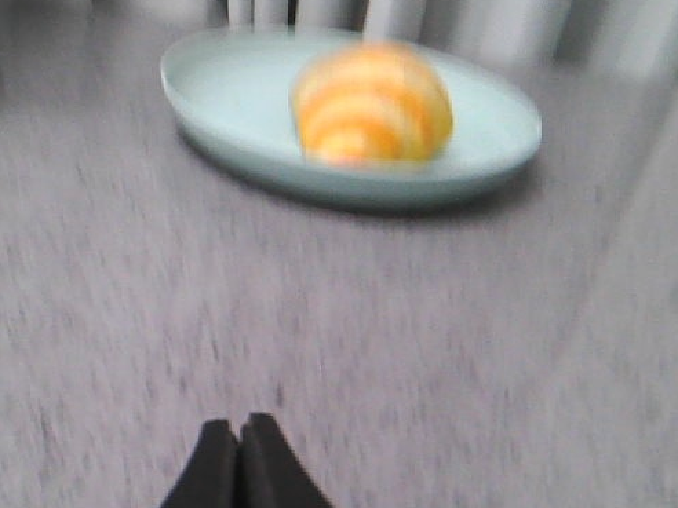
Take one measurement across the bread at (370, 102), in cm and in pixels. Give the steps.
True span: about 7.8 cm
Edges: (292, 108), (448, 98)
Span in the image = sqrt((448 - 292)^2 + (108 - 98)^2) = 156 px
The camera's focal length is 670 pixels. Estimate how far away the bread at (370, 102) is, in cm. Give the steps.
Distance from the camera = focal length * true span / span in the image = 670 * 7.8 / 156 = 33.5 cm
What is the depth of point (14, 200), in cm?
29.6
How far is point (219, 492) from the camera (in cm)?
8.7
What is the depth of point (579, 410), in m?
0.219
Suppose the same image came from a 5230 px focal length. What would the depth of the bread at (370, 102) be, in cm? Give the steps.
Distance from the camera = focal length * true span / span in the image = 5230 * 7.8 / 156 = 261.5 cm
